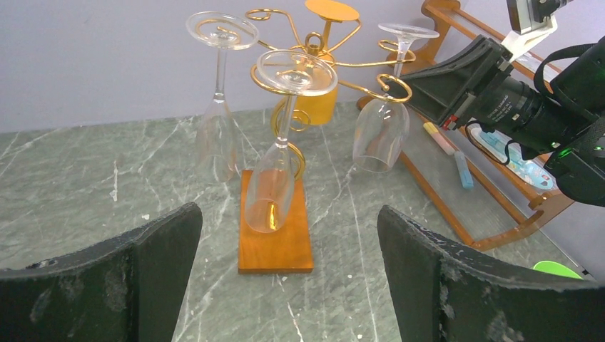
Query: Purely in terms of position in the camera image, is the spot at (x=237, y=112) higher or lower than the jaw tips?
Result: higher
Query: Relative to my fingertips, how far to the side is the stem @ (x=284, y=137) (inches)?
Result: left 0.5 inches
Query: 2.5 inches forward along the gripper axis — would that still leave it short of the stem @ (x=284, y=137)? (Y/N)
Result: Y
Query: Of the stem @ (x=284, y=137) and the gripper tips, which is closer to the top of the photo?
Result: the stem @ (x=284, y=137)
